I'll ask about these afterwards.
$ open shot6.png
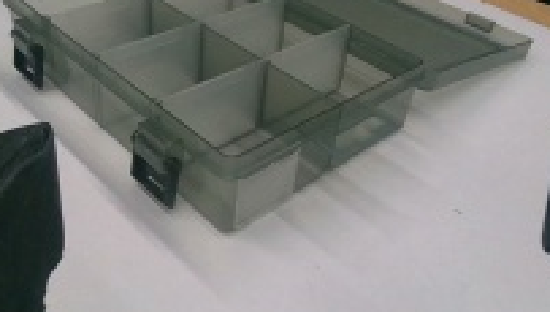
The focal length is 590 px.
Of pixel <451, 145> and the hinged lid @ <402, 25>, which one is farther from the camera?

The hinged lid @ <402, 25>.

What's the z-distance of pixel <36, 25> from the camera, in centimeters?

29.8 centimetres.

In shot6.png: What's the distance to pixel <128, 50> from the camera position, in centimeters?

27.9 centimetres.

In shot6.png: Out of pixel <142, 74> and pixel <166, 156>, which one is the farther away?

Pixel <142, 74>.

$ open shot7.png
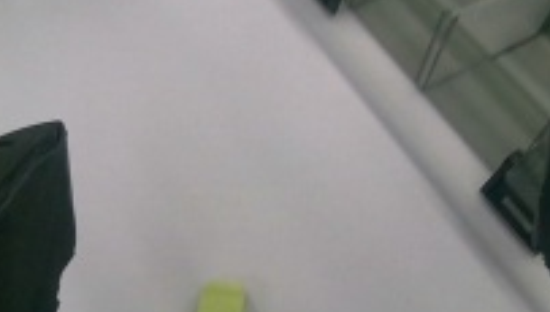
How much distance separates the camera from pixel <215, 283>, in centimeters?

18.2 centimetres.

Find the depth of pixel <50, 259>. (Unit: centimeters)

8.5 centimetres.

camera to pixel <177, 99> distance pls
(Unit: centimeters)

22.0 centimetres.

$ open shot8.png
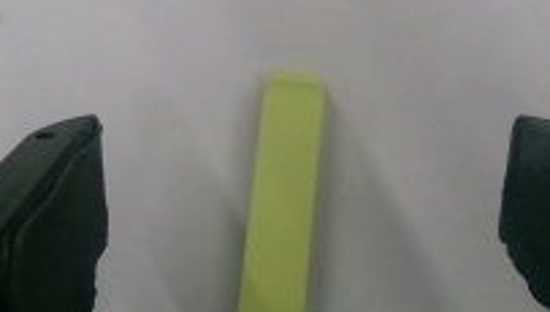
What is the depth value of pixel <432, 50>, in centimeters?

13.7 centimetres.

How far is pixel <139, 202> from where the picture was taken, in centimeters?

13.2 centimetres.

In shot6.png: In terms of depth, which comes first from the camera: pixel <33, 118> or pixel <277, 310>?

Pixel <277, 310>.

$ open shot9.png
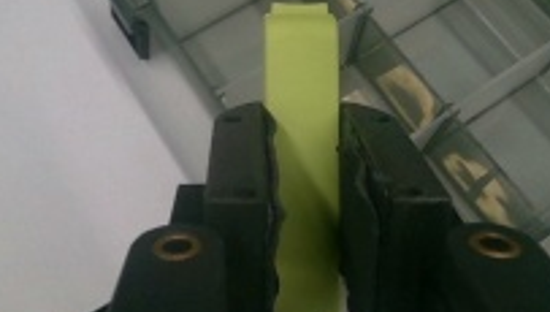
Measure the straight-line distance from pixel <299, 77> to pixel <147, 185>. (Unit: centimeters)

15.5 centimetres.

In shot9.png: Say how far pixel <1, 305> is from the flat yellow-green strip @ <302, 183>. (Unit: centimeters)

17.1 centimetres.

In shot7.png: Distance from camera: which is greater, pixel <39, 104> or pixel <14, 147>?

Pixel <39, 104>.

